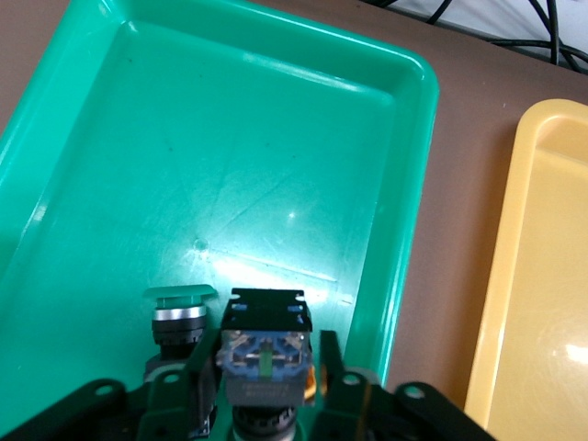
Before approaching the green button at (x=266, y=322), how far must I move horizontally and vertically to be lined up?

Move 1 millimeter left and 23 millimeters up to align with the green button at (x=266, y=322).

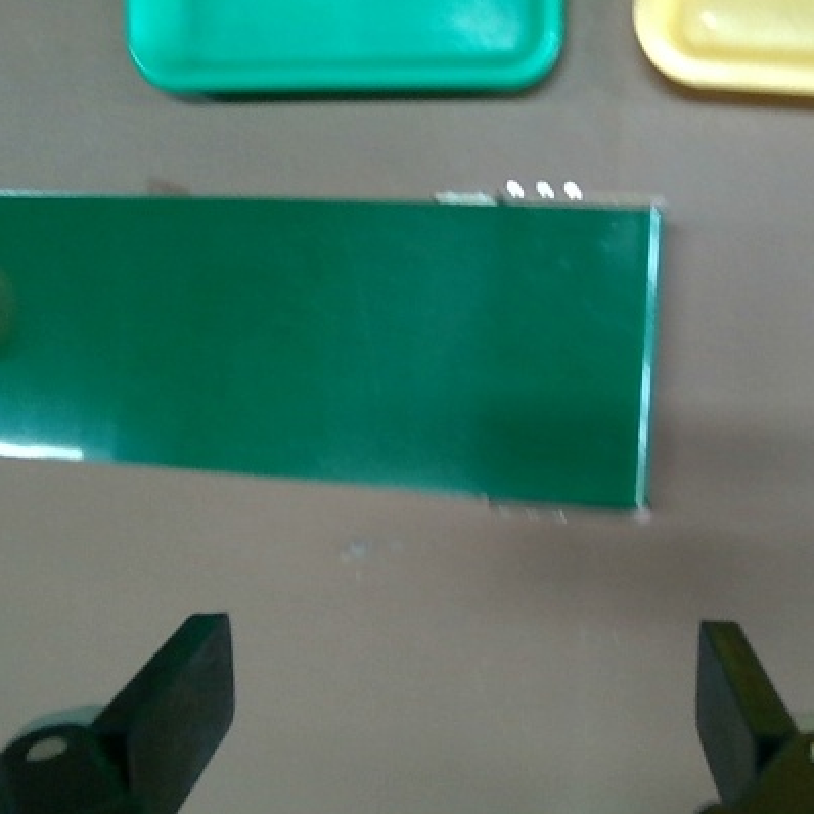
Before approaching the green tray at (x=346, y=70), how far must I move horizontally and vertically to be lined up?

Move 86 millimeters left and 182 millimeters up to align with the green tray at (x=346, y=70).

